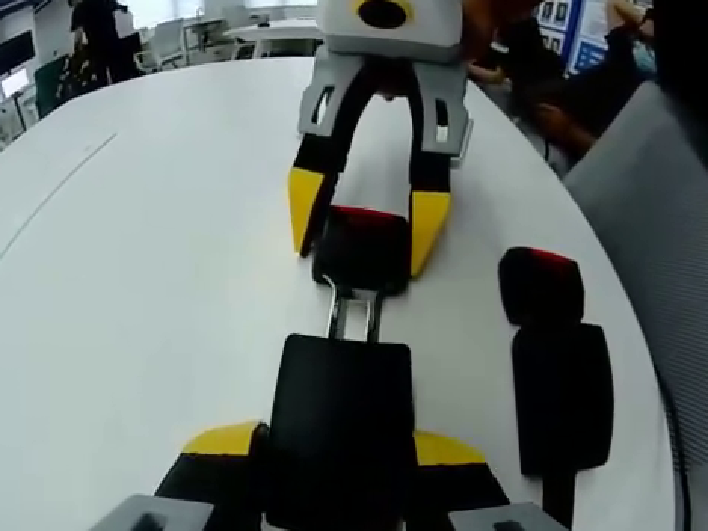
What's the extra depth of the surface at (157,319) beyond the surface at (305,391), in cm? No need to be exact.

5 centimeters.

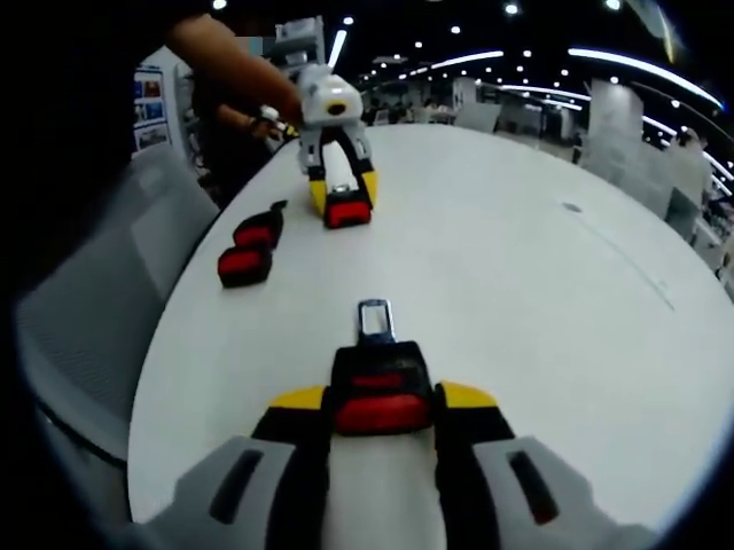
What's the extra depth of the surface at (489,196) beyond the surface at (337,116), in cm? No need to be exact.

10 centimeters.

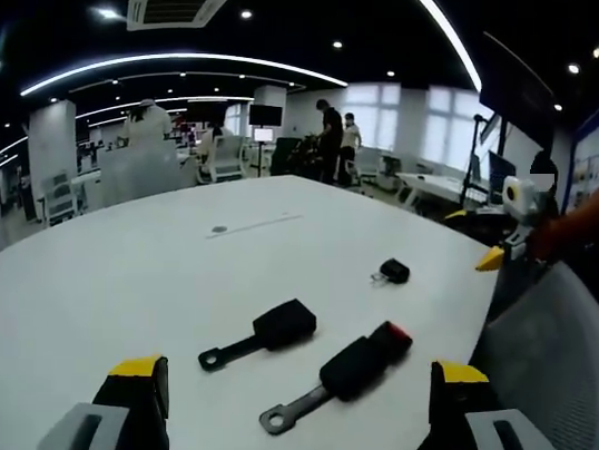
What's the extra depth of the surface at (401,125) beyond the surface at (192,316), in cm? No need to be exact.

363 centimeters.

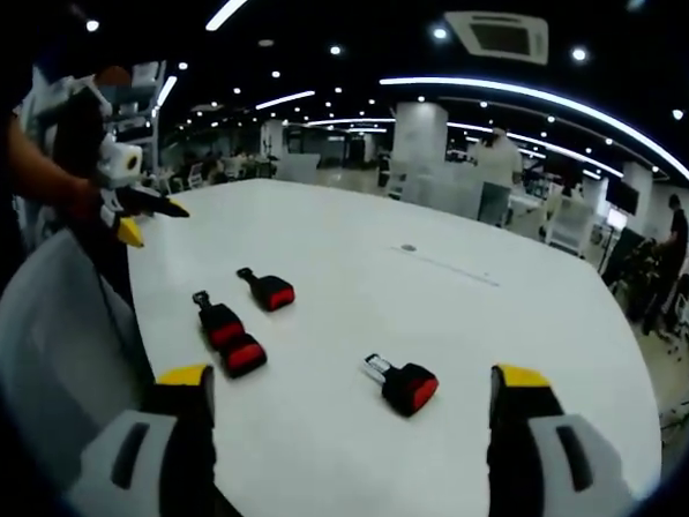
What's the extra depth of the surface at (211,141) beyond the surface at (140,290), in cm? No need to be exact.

472 centimeters.

